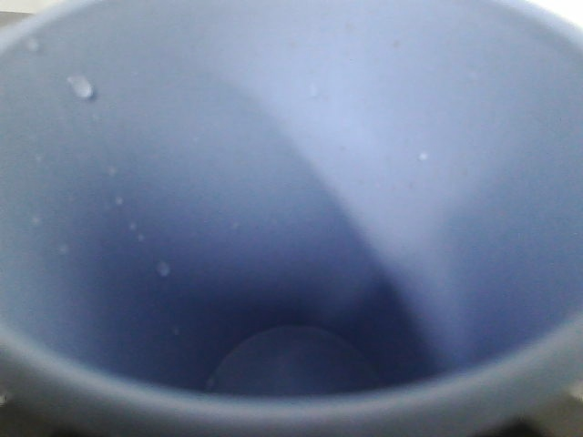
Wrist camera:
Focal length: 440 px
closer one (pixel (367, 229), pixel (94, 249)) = pixel (94, 249)
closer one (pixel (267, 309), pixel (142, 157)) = pixel (142, 157)
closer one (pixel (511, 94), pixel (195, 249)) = pixel (511, 94)
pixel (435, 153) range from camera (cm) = 11
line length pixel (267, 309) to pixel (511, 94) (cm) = 10
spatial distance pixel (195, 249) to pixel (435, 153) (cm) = 7
